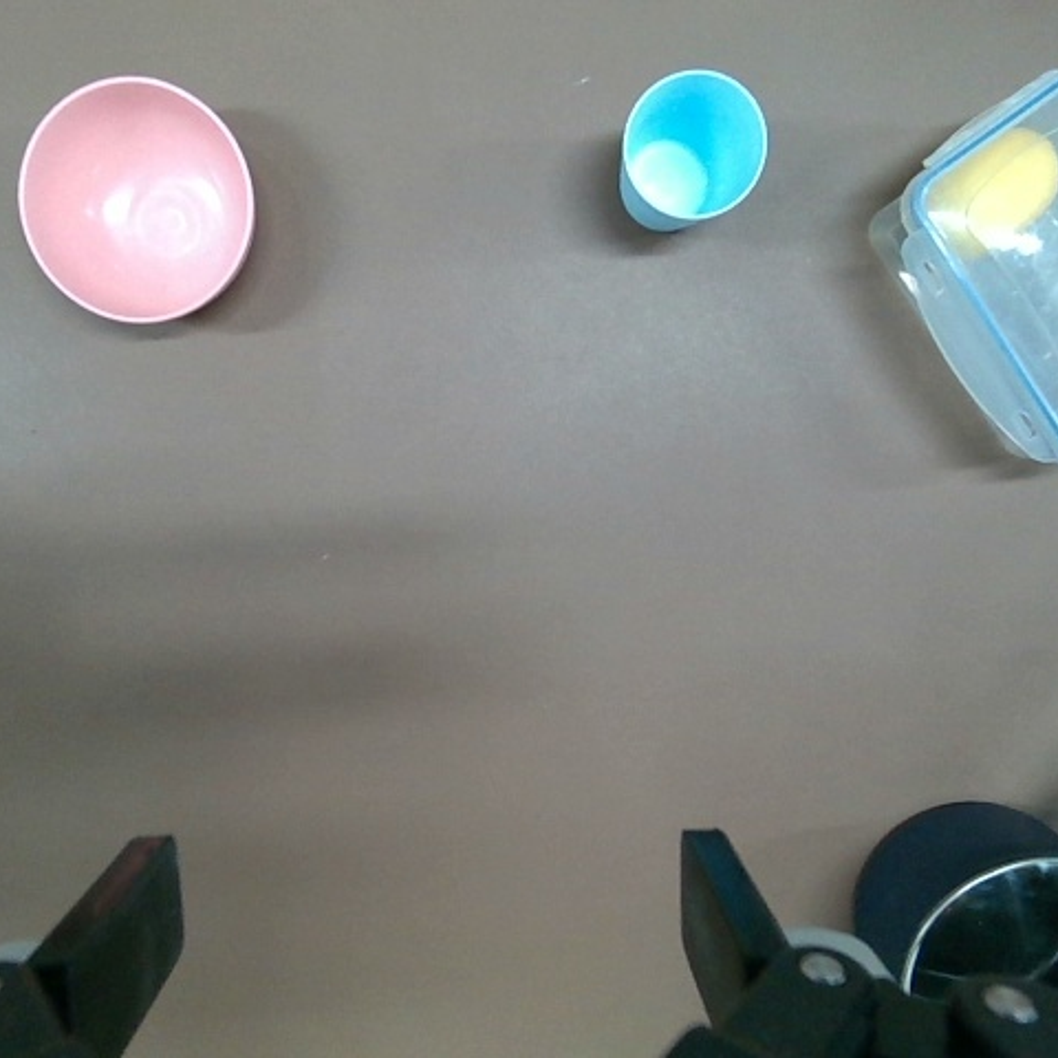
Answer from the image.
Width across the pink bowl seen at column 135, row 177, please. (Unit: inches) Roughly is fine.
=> About 5 in
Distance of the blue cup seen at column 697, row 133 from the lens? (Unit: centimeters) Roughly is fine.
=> About 50 cm
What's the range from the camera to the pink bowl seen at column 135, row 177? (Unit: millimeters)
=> About 518 mm
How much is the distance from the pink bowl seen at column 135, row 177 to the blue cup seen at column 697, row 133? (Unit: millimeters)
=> About 340 mm
